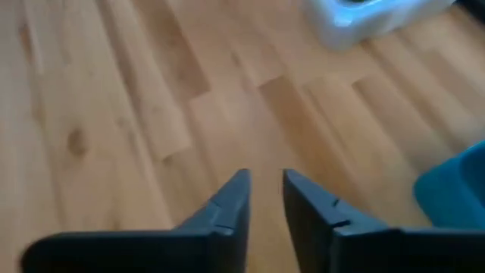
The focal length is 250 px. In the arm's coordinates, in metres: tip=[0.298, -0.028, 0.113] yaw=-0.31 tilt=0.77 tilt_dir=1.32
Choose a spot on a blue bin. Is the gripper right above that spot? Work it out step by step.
Blue bin: at (450, 186)
Where the gripper would land: (266, 211)
Gap right in the picture ~ 0.136 m
Gap up in the picture ~ 0.013 m
Picture right, in the arm's axes = (cos(yaw), sin(yaw)) = (cos(-0.31), sin(-0.31)) = (0.952, -0.305)
Picture up, in the arm's axes = (-sin(yaw), cos(yaw)) = (0.305, 0.952)
Move = gap right * picture right + gap up * picture up = 0.136 * (0.952, -0.305) + 0.013 * (0.305, 0.952) = (0.133, -0.029) m
New position = tip + move = (0.298, -0.028) + (0.133, -0.029) = (0.431, -0.057) m
Length of the move = sqrt(0.133**2 + (-0.029)**2) = 0.136 m
Lined up (within 0.02 m)? 0.136 >= 0.02, so no
